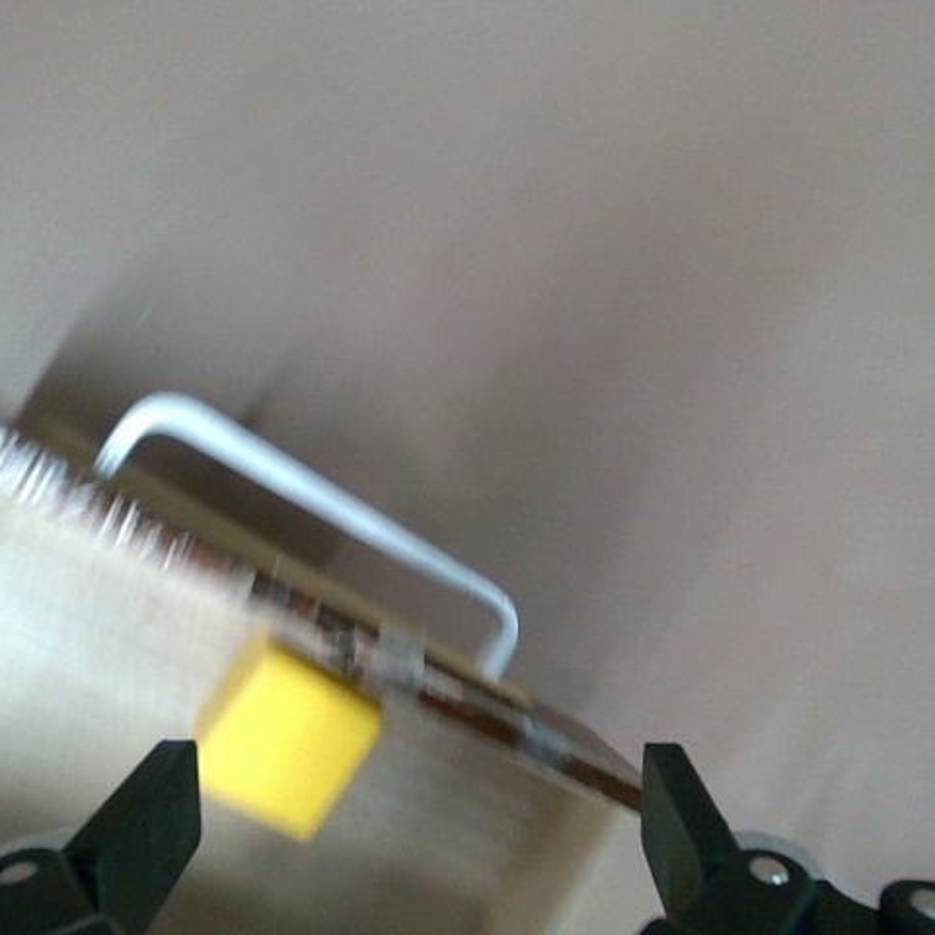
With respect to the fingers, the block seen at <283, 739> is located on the left.
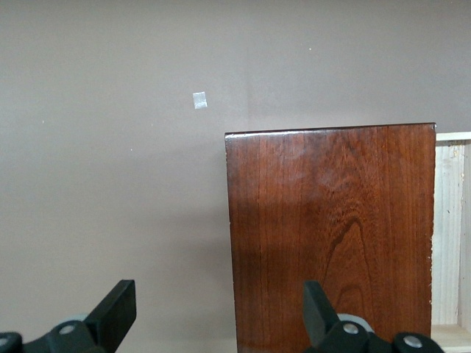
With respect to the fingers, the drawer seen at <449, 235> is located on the right.
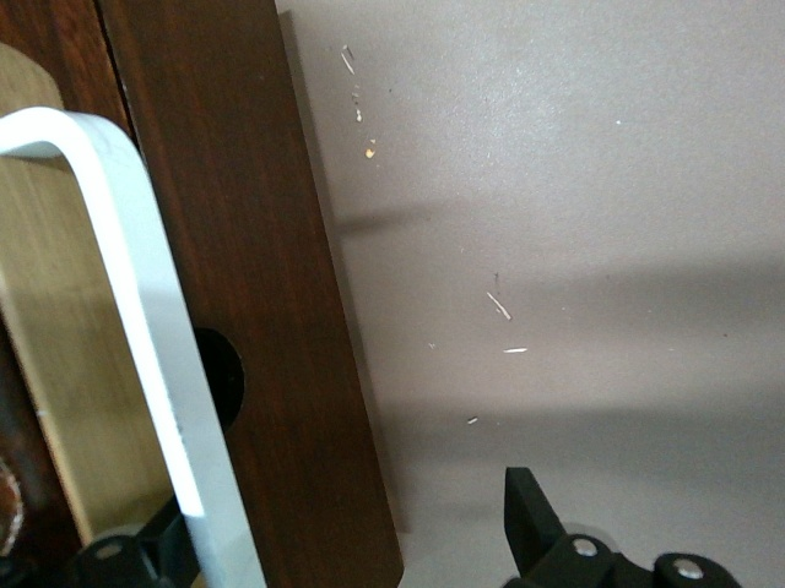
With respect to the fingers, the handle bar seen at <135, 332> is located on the left.
